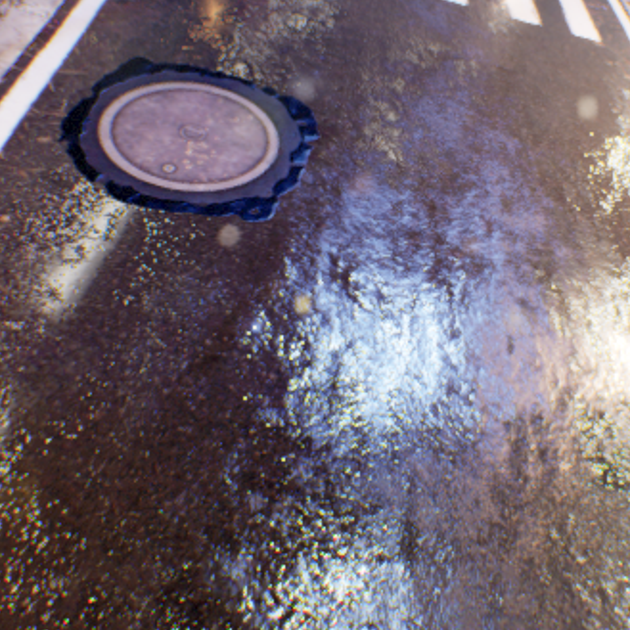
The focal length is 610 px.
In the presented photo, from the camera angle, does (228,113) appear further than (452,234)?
Yes

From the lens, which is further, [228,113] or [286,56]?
[286,56]

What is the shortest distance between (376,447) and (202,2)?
12.6 ft

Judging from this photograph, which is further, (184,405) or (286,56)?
(286,56)

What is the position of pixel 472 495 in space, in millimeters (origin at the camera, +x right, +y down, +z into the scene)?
(725, 792, 2833)

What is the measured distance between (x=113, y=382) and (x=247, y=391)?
56cm

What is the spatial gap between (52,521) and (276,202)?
1926 millimetres

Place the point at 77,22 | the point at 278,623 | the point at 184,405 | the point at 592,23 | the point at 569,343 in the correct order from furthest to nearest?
the point at 592,23 > the point at 77,22 > the point at 569,343 > the point at 184,405 > the point at 278,623

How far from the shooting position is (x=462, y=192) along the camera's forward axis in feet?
13.2

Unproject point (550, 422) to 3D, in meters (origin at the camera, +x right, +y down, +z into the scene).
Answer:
(1.22, 0.54, 3.10)

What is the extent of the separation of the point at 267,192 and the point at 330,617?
7.37ft

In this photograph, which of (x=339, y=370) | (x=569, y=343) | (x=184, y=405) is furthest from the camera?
(x=569, y=343)

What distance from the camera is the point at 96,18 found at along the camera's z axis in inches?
175

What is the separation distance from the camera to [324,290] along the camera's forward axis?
3370mm

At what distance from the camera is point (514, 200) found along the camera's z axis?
13.4 feet

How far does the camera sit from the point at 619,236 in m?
4.04

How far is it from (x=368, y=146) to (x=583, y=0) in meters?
4.50

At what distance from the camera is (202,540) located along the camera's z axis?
102 inches

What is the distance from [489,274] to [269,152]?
1.61 metres

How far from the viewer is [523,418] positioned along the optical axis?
10.1ft

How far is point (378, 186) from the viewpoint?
12.9ft

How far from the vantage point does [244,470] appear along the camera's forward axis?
109 inches

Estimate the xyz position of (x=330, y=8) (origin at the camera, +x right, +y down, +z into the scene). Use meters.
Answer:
(0.13, -2.74, 5.19)
